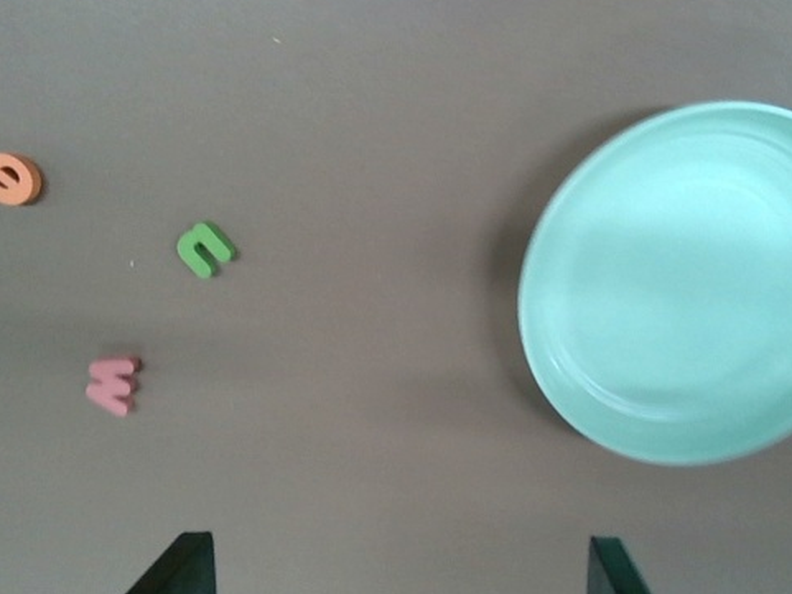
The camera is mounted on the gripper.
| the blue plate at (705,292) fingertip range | 26 centimetres |
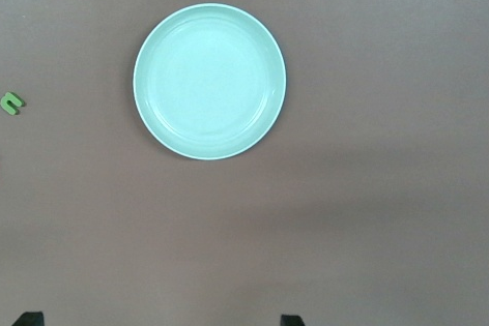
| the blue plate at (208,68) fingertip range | 42 centimetres |
